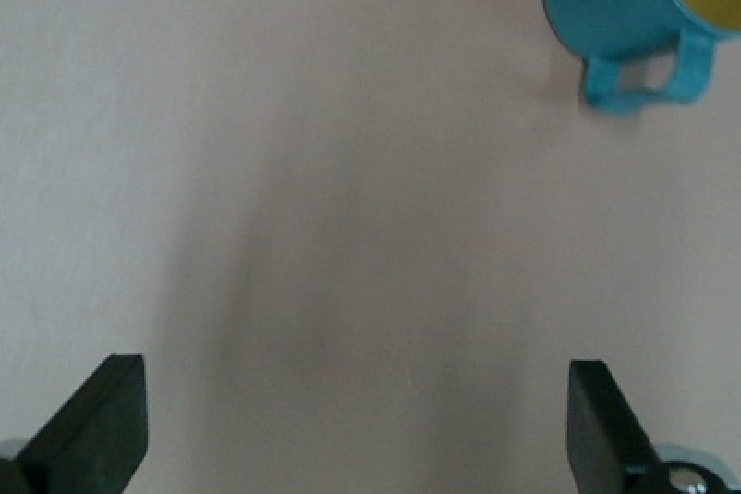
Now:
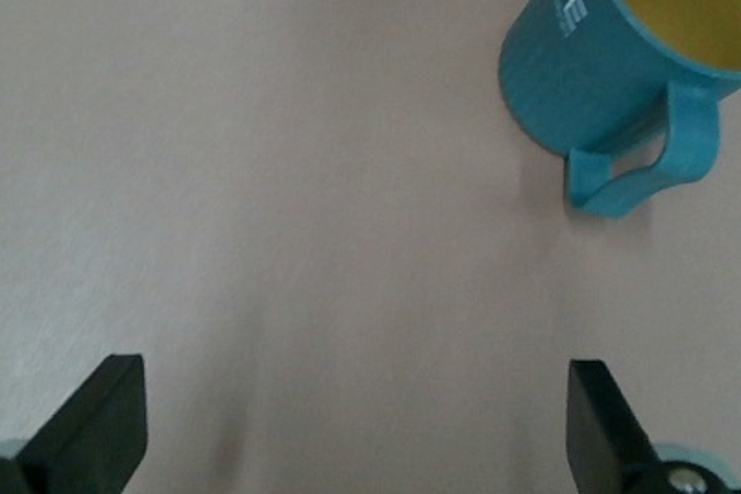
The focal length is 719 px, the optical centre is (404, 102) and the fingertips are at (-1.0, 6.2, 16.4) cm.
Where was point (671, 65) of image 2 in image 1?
[687, 22]
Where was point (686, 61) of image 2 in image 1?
[699, 22]
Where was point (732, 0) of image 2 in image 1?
out of view
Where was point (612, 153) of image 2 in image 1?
[625, 64]
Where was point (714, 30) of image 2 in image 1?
out of view
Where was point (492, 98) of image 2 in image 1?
[533, 1]
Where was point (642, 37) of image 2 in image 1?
out of view
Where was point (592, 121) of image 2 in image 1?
[613, 41]
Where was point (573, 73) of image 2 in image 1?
[607, 6]
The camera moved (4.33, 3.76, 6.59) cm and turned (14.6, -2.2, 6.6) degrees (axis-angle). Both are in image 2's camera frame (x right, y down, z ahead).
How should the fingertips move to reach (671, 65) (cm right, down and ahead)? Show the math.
In image 1: (687, 22)
Lens distortion: small
With the camera's turn undone = (687, 22) rotated by (-14.6, 2.2, -6.6) degrees = (718, 172)
Disparity in y = 172 - 65 = 107 px
Pixels from centre = 172 - 102 = 70 px
Depth = (focal length · move down - pixels from centre · move ahead) / disparity = (719 · 3.76 - 70 · 6.59) / 107 = (2703.44 - 461.3) / 107 = 2242.14 / 107 = 21.0 cm
Right of the camera = (x - centre x) · depth / focal length = (671 - 404) · 21.0 / 719 = 7.8 cm
Down from the camera = (y - centre y) · depth / focal length = (65 - 102) · 21.0 / 719 = -1.1 cm
From the fingertips = (right, down, depth) - fingertips = (7.8, -1.1, 21.0) - (-1.0, 6.2, 16.4) = (8.8, -7.3, 4.6) cm
Between the fingers? no
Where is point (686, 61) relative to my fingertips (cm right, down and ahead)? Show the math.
In image 1: (699, 22)
Lens distortion: small
With the camera's turn undone = (699, 22) rotated by (-14.6, 2.2, -6.6) degrees = (731, 170)
Disparity in y = 170 - 61 = 109 px
Pixels from centre = 170 - 102 = 68 px
Depth = (focal length · move down - pixels from centre · move ahead) / disparity = (719 · 3.76 - 68 · 6.59) / 109 = (2703.44 - 448.12) / 109 = 2255.32 / 109 = 20.7 cm
Right of the camera = (x - centre x) · depth / focal length = (686 - 404) · 20.7 / 719 = 8.1 cm
Down from the camera = (y - centre y) · depth / focal length = (61 - 102) · 20.7 / 719 = -1.2 cm
From the fingertips = (right, down, depth) - fingertips = (8.1, -1.2, 20.7) - (-1.0, 6.2, 16.4) = (9.1, -7.4, 4.3) cm
Between the fingers? no
